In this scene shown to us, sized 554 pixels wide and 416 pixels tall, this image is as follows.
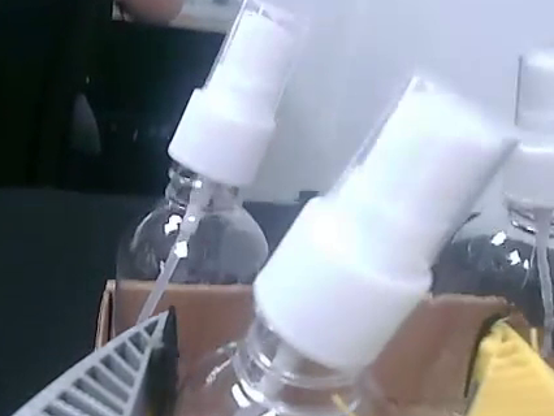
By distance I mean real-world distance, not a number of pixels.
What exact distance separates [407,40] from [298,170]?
461 mm

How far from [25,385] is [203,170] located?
140mm

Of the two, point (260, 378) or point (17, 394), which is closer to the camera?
point (260, 378)

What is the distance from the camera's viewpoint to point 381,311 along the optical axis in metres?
0.100

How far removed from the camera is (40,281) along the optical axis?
278 millimetres

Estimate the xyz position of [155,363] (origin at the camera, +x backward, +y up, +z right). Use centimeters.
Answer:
(-10.6, -2.8, -2.2)

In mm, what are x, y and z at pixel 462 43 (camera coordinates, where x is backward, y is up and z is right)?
(-1045, 281, 315)

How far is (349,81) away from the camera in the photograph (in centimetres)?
133.6

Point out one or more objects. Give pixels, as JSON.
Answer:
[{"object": "upright spray-topped bottle", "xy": [356, 263]}]

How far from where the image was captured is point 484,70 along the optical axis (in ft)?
3.285

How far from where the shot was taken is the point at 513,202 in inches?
6.69

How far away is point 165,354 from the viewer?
4.25 inches

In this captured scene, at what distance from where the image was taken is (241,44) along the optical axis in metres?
0.130

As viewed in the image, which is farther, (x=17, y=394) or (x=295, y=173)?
(x=295, y=173)

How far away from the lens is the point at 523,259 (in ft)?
0.590

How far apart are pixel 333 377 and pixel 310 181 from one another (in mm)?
1402

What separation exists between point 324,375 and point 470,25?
1031mm

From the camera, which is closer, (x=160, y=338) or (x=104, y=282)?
(x=160, y=338)
